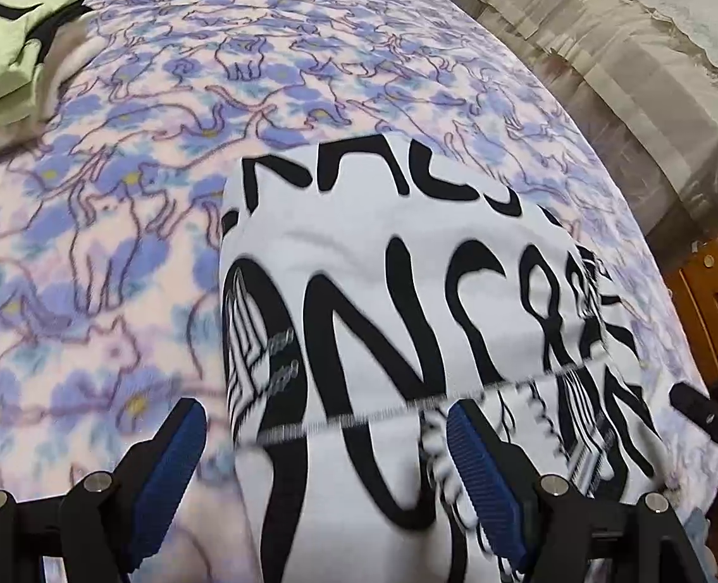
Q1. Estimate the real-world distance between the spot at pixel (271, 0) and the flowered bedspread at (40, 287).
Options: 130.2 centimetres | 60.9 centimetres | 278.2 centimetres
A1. 60.9 centimetres

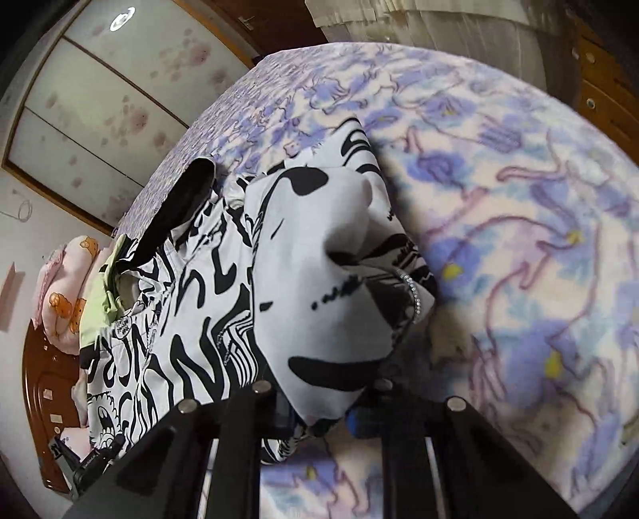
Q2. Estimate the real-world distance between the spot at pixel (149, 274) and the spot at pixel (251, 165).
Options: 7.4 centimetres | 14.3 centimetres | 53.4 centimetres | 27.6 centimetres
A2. 27.6 centimetres

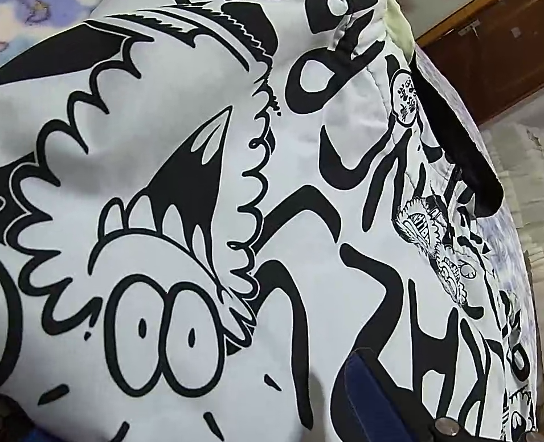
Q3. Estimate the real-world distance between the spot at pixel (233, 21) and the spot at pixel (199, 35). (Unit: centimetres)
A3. 1.5 centimetres

